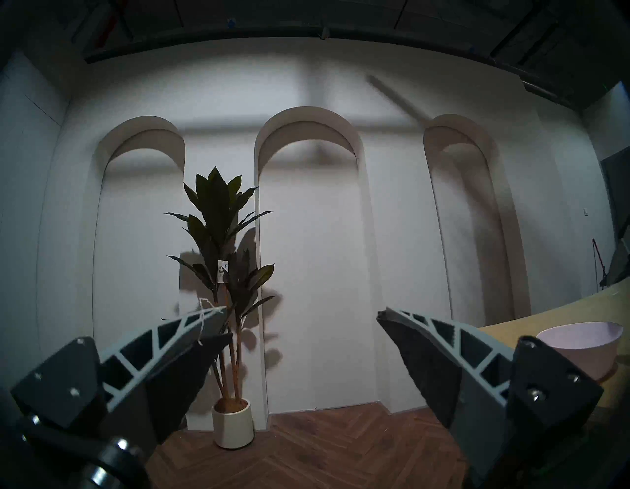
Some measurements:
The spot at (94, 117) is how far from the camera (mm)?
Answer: Roughly 1588 mm.
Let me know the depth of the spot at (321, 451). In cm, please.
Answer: Roughly 108.5 cm.
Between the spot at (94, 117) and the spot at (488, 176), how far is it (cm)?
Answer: Roughly 348.4 cm.
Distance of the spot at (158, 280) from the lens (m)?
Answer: Roughly 1.604 m.
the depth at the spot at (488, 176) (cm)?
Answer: Roughly 202.0 cm.
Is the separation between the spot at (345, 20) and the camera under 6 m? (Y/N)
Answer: Y.
